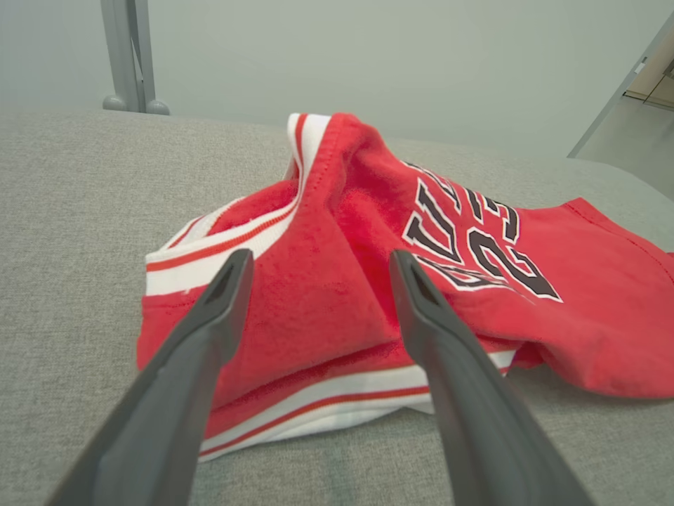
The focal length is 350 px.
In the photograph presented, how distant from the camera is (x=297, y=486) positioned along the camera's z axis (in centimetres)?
13.6

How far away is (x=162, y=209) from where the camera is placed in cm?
21.1

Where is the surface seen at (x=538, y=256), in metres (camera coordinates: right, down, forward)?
(0.147, 0.002, 0.261)

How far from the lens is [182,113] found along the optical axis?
57.4 centimetres

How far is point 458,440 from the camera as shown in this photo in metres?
0.066

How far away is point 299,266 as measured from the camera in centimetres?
10.3

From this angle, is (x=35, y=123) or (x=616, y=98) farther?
(x=616, y=98)

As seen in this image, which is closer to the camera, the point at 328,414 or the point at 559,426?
the point at 328,414

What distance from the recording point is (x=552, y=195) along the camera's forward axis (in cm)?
38.9

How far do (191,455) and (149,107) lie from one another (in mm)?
638

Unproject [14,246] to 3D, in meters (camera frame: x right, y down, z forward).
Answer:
(-0.173, -0.003, 0.166)

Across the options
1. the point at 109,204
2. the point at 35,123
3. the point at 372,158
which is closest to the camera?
the point at 372,158

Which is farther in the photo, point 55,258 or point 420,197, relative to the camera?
point 55,258

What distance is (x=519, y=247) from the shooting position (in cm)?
25.3

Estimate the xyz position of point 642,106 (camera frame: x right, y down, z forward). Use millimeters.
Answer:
(2455, -1175, 2788)

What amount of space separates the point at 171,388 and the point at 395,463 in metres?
0.125

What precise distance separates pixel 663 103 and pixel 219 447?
4035 mm

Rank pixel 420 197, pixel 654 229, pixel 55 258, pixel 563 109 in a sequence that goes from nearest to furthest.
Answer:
1. pixel 420 197
2. pixel 55 258
3. pixel 654 229
4. pixel 563 109

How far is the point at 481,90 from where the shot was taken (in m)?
0.659

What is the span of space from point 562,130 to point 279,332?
87.5cm

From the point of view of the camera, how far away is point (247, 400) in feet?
0.388

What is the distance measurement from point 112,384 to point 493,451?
146mm

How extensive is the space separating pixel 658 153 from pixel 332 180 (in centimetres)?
316.6
